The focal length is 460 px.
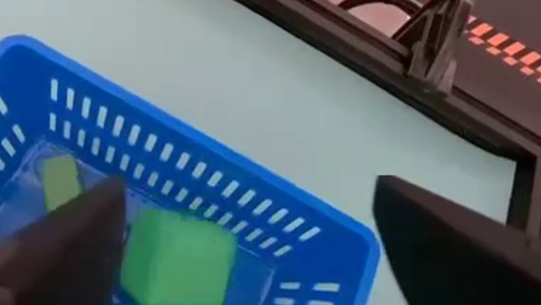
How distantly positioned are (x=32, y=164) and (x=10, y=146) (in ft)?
0.056

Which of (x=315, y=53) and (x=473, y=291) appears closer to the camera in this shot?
(x=473, y=291)

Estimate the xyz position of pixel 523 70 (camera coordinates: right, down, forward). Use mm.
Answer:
(772, -258, 1525)

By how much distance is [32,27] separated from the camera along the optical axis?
20.6 centimetres

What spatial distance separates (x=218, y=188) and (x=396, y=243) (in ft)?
0.289

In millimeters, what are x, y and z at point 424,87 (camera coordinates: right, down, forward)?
(81, -35, 256)

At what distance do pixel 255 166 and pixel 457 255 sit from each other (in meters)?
0.089

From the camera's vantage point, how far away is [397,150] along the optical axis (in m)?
0.253

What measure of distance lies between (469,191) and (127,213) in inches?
6.92

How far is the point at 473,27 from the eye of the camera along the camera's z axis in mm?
1513

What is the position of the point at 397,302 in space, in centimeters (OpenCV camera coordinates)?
(5.6, 6.7, 22.5)

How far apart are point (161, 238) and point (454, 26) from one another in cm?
19.1

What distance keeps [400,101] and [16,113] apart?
19.7cm

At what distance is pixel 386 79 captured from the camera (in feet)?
0.852

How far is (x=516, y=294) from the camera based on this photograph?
0.071 metres

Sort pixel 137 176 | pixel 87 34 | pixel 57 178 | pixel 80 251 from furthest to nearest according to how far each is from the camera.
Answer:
1. pixel 87 34
2. pixel 137 176
3. pixel 57 178
4. pixel 80 251

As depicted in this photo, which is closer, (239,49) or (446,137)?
(239,49)

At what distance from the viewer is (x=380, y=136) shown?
0.831ft

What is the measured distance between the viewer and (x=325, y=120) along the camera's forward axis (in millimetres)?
245

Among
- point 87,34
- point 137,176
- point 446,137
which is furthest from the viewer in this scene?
point 446,137

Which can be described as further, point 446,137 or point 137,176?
point 446,137

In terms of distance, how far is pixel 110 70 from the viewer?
213 mm

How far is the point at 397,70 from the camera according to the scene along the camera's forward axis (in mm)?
258
